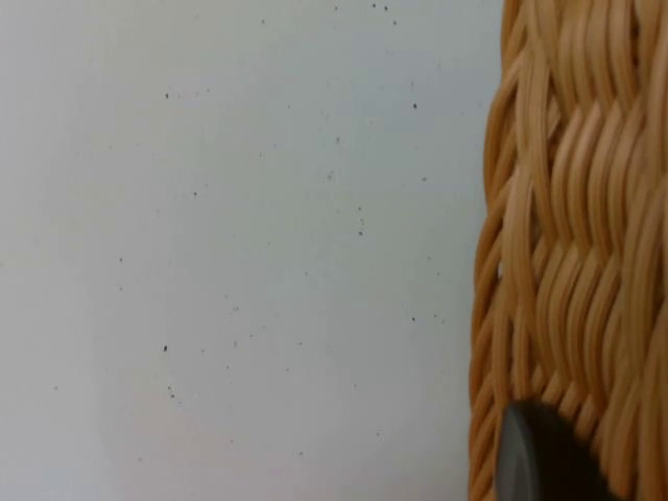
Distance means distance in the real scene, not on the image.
- Tell me how far it is between point 221,335 and point 176,388. Tell me briefly.
- Straight-line distance, point 221,335 to point 176,388: 2.0 cm.
- Could you tell me how far apart point 26,458 and point 183,246 really are? Tell me briefly.
- The 3D distance between point 26,458 and point 183,246 comes to 7.1 cm.
- what depth is point 256,201 at
Answer in a sentence.
- The distance from the camera to point 256,201 comes out to 19.7 cm.
- Please tell me the depth of point 176,388 as seen from the camera. Tell me briefly.
- The depth of point 176,388 is 19.1 cm.
- If I drew a straight line from point 297,285 to point 255,300, how long would it be? Answer in a sentence.
- In the real scene, point 297,285 and point 255,300 are separated by 1.5 cm, point to point.
- What distance is point 26,458 from the camera at? Answer in a sentence.
- The distance from the camera to point 26,458 comes out to 17.5 cm.
